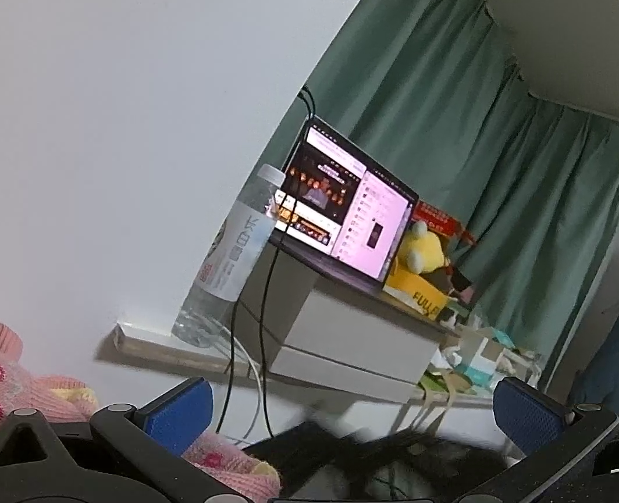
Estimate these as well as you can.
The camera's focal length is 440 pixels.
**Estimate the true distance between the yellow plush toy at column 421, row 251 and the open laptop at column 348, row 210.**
656 mm

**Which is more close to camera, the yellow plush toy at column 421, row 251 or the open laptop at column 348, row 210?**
the open laptop

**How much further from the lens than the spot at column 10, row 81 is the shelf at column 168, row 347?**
162 mm

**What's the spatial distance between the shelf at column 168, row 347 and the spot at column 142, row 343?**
30 mm

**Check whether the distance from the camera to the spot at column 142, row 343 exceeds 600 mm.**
no

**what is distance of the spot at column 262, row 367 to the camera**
520 mm

